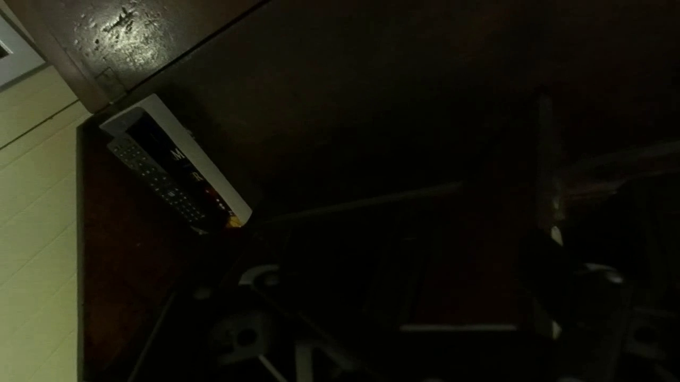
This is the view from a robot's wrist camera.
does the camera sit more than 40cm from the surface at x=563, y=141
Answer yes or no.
no
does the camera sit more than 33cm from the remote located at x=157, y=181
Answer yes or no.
yes
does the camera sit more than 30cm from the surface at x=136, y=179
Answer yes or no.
yes
